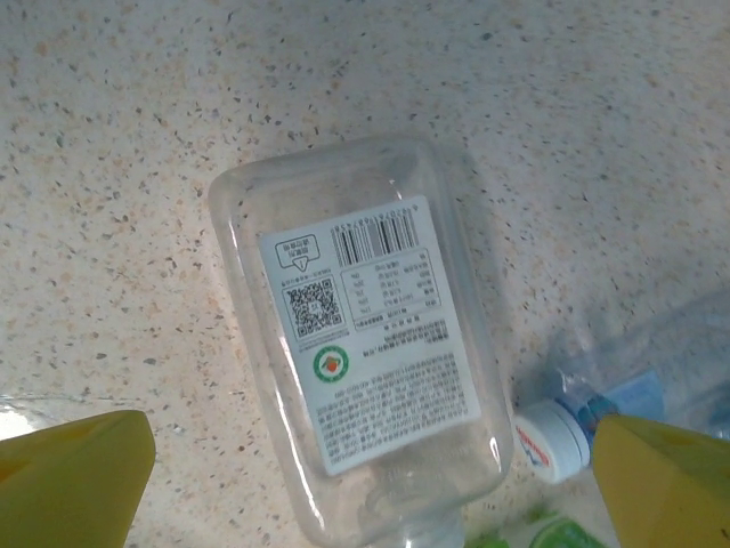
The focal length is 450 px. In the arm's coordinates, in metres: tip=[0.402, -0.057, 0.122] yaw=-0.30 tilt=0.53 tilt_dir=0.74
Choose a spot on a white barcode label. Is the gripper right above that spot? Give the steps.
White barcode label: at (361, 293)
Going straight down, the gripper lands at: (322, 372)
Gap right in the image ≈ 0.013 m
Gap up in the image ≈ 0.026 m
Image right, in the arm's axes = (cos(yaw), sin(yaw)) = (cos(-0.30), sin(-0.30)) = (0.955, -0.296)
Image up, in the arm's axes = (-sin(yaw), cos(yaw)) = (0.296, 0.955)
Move = gap right × image right + gap up × image up = 0.013 × (0.955, -0.296) + 0.026 × (0.296, 0.955) = (0.020, 0.021) m
Target = tip + move = (0.402, -0.057) + (0.020, 0.021) = (0.422, -0.036) m
Distance to move = √(0.020² + 0.021²) = 0.029 m
Lined up (within 0.02 m)? 0.029 ≥ 0.02, so no
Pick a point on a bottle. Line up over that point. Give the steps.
Bottle: at (348, 271)
Going straight down, the gripper lands at: (322, 372)
Gap right in the image ≈ 0.008 m
Gap up in the image ≈ 0.034 m
Image right, in the arm's axes = (cos(yaw), sin(yaw)) = (cos(-0.30), sin(-0.30)) = (0.955, -0.296)
Image up, in the arm's axes = (-sin(yaw), cos(yaw)) = (0.296, 0.955)
Move = gap right × image right + gap up × image up = 0.008 × (0.955, -0.296) + 0.034 × (0.296, 0.955) = (0.018, 0.030) m
Target = tip + move = (0.402, -0.057) + (0.018, 0.030) = (0.420, -0.027) m
Distance to move = √(0.018² + 0.030²) = 0.035 m
Lined up already (within 0.02 m)? 0.035 ≥ 0.02, so no
